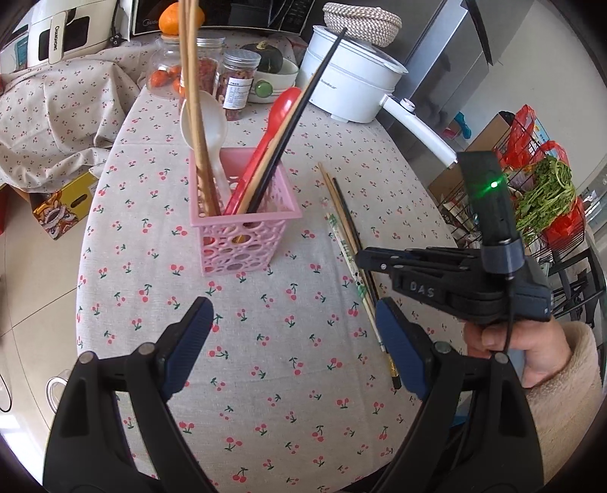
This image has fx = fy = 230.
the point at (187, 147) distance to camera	11 inches
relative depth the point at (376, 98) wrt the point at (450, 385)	14 inches
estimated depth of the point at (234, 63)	10 inches
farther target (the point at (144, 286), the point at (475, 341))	the point at (144, 286)
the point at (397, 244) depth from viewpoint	13 inches
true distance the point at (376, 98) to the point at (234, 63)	12 inches
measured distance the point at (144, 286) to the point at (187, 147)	8 inches
